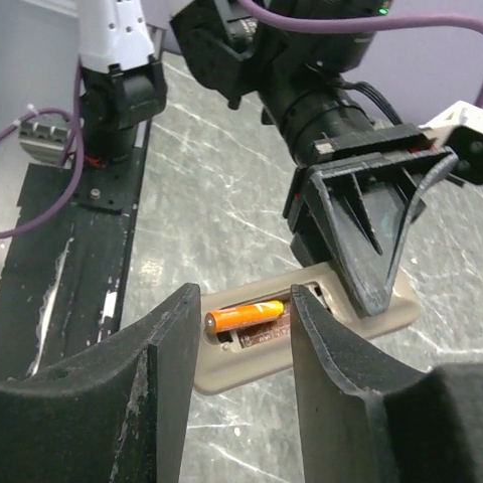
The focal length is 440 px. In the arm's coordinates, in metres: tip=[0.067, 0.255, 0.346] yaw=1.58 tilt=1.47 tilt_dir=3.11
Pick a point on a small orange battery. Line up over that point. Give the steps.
Small orange battery: at (244, 316)
Going straight down, the gripper lands at: (124, 445)
Offset right in the picture ≈ 0.020 m
Offset up in the picture ≈ 0.020 m
Picture right, in the arm's axes = (cos(yaw), sin(yaw)) = (cos(1.58), sin(1.58)) = (-0.009, 1.000)
Picture up, in the arm's axes = (-sin(yaw), cos(yaw)) = (-1.000, -0.009)
Move = offset right · picture right + offset up · picture up = 0.020 · (-0.009, 1.000) + 0.020 · (-1.000, -0.009) = (-0.020, 0.020) m
Goal = tip + move = (0.067, 0.255) + (-0.020, 0.020) = (0.047, 0.275) m
Distance to move = √((-0.020)² + 0.020²) = 0.028 m
Lined up before moving (within 0.02 m)? 0.028 ≥ 0.02, so no
